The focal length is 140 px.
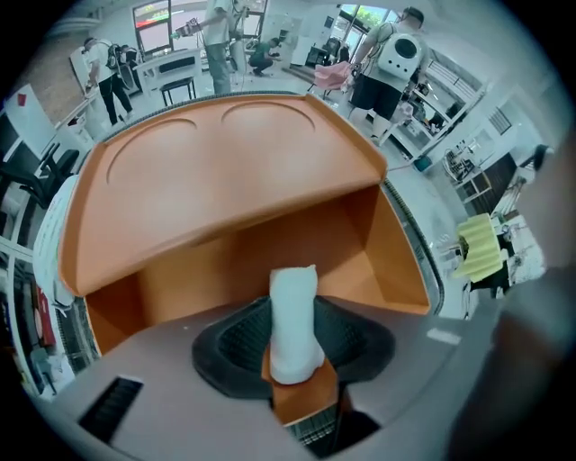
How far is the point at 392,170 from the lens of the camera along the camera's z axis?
1.488 m

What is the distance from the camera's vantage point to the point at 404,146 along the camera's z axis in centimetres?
166.5

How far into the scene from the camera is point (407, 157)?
171.3 cm
